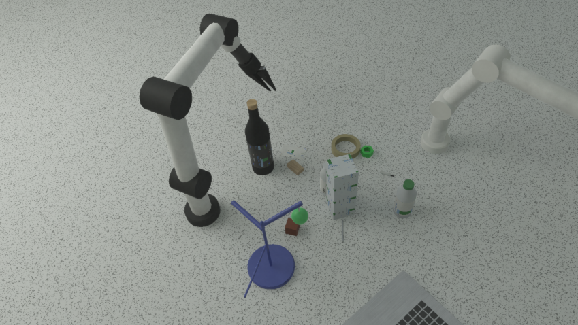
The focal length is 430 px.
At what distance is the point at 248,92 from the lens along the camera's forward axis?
174.3cm

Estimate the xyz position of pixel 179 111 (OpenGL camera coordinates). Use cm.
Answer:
(-25.9, 12.2, -102.2)

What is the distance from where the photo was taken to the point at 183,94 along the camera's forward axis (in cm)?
101.6

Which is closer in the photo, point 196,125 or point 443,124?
point 443,124

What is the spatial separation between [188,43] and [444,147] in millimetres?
1225

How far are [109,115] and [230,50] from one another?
0.636m

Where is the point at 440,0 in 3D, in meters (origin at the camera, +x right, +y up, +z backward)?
(0.724, 0.775, -2.071)

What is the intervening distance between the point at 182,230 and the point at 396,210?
2.172ft

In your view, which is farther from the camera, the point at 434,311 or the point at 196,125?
the point at 196,125

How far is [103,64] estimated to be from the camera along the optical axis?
192.3 cm

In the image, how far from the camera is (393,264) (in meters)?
1.235

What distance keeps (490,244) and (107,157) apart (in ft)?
4.276

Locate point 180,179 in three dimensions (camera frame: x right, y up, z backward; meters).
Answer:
(-0.306, -0.047, -1.211)

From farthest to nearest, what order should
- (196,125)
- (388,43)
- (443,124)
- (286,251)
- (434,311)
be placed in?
(388,43) → (196,125) → (443,124) → (286,251) → (434,311)

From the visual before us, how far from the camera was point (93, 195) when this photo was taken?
1461 millimetres

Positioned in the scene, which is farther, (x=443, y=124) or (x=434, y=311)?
(x=443, y=124)

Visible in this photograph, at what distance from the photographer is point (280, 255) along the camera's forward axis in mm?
1260

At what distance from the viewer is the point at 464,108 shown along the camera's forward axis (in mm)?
1607

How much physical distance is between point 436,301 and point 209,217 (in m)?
0.691

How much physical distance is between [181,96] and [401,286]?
762 mm

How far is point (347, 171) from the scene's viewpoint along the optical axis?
3.889ft

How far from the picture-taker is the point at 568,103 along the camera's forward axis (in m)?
1.081

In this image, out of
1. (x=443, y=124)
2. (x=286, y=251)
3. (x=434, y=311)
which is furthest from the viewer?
(x=443, y=124)
